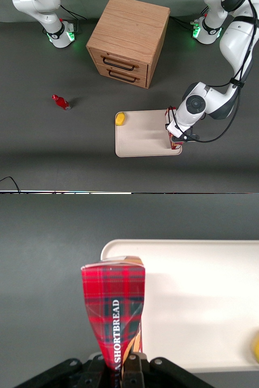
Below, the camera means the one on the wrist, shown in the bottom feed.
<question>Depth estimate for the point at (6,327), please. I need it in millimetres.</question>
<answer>Maybe 301 millimetres.</answer>
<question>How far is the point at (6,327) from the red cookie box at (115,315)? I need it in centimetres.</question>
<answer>They're about 30.7 centimetres apart.</answer>
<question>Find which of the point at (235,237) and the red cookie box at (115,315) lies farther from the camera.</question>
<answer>The point at (235,237) is further away.</answer>
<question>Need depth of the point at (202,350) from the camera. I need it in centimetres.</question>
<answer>Maybe 33.1 centimetres.</answer>
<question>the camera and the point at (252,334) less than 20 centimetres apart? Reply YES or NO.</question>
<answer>NO</answer>
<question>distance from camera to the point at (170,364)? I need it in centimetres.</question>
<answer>That's 10.5 centimetres.</answer>
